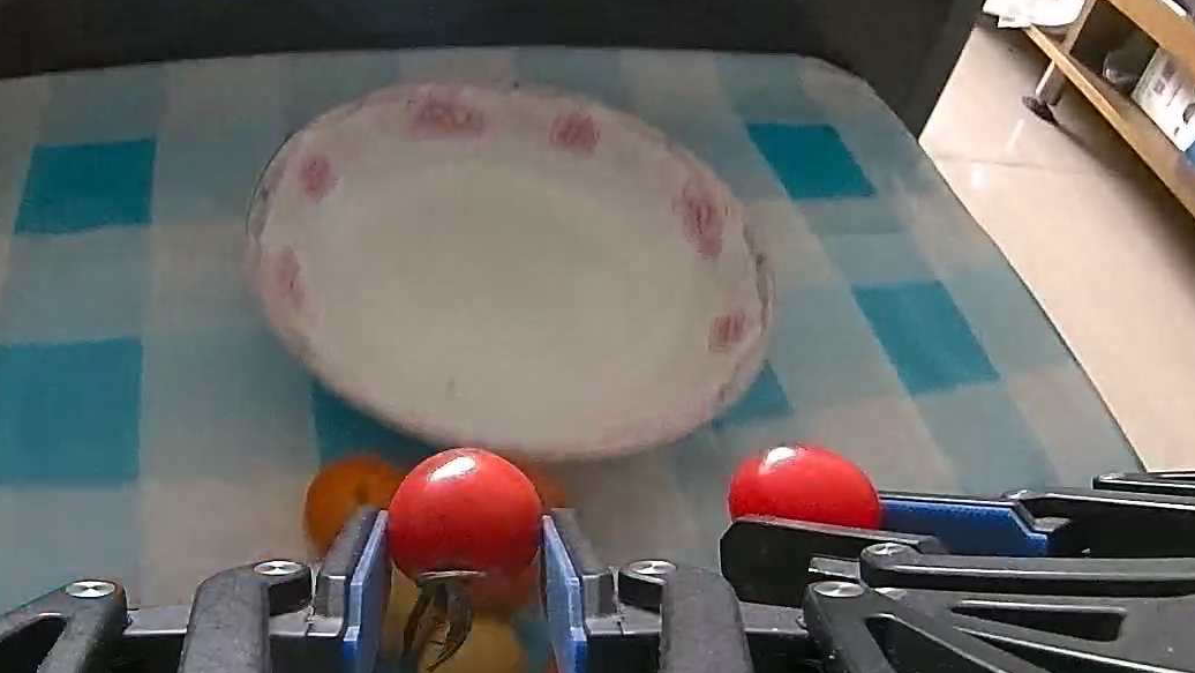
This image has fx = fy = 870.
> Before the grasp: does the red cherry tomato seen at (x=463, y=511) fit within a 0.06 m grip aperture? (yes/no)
yes
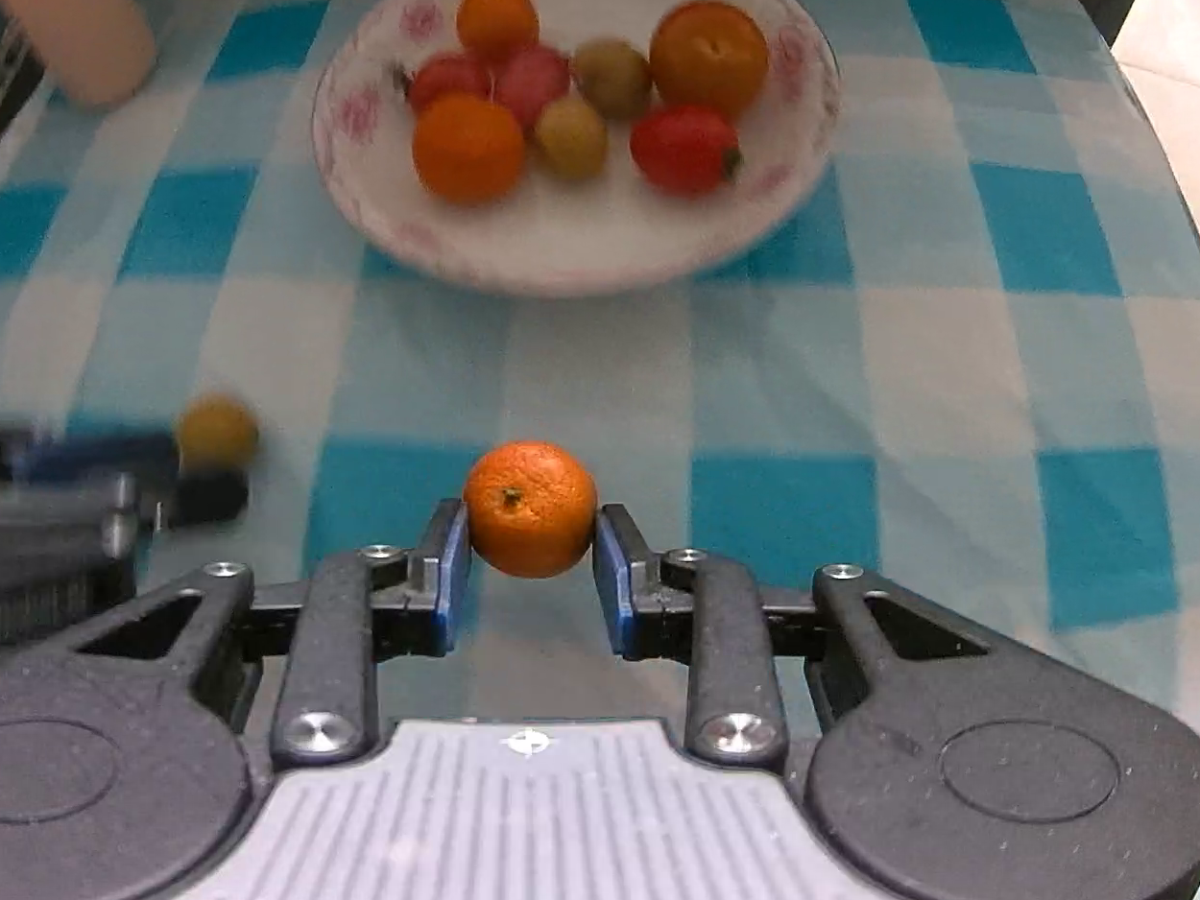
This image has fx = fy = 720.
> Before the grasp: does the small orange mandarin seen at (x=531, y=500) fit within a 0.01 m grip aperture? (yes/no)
no
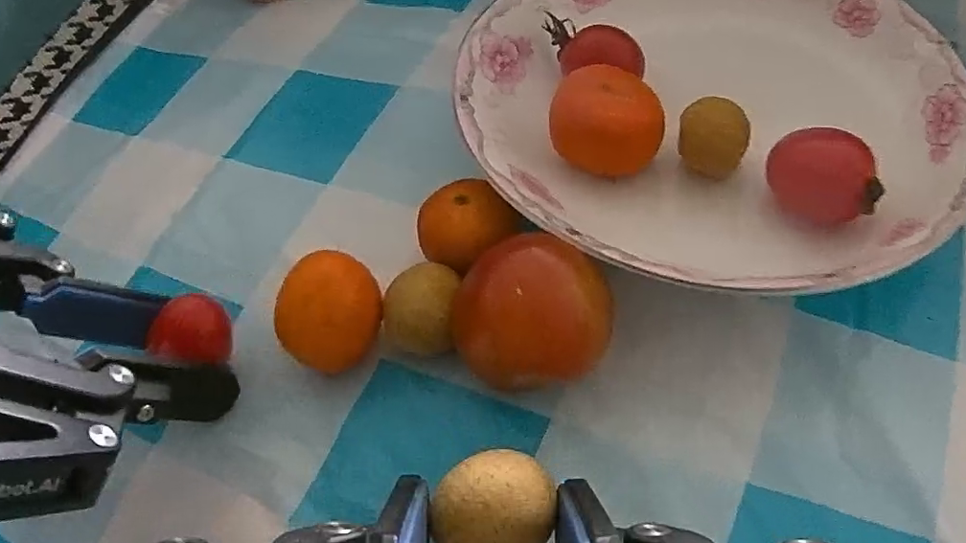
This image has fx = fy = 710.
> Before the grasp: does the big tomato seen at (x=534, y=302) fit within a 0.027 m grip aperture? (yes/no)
no
